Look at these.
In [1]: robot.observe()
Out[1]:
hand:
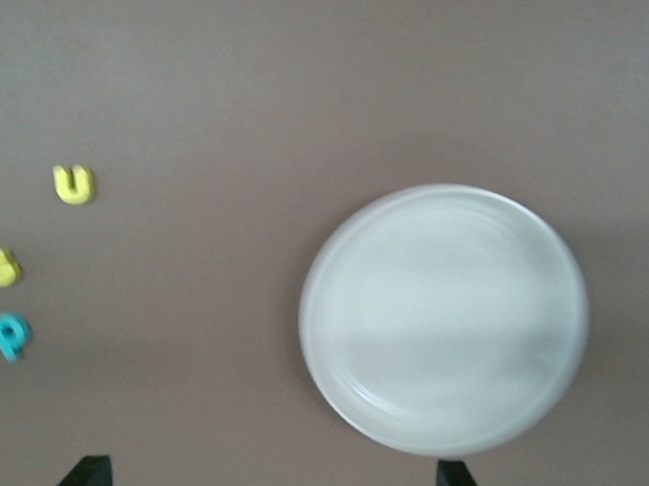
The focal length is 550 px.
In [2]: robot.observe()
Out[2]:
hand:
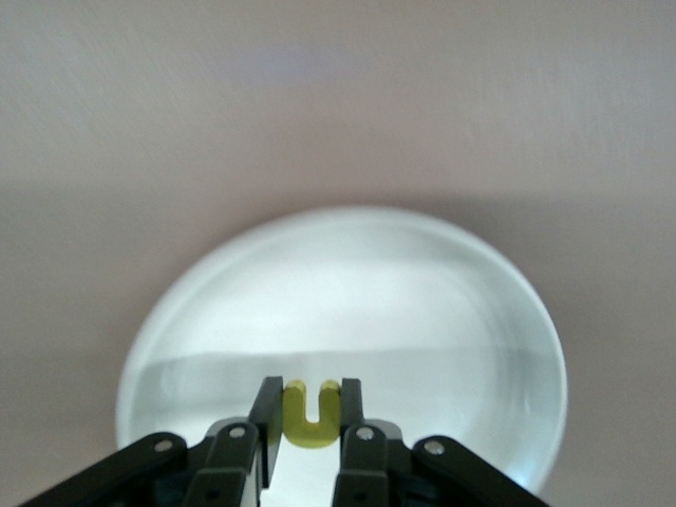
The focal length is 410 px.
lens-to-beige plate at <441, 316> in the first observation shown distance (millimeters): 408
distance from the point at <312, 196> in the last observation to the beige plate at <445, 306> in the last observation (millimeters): 82
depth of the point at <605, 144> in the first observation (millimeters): 391
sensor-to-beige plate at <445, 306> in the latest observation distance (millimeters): 196
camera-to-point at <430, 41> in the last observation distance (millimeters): 173
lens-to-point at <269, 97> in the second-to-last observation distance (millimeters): 386
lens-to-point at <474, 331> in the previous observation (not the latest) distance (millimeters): 411
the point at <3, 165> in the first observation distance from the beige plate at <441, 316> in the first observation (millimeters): 338
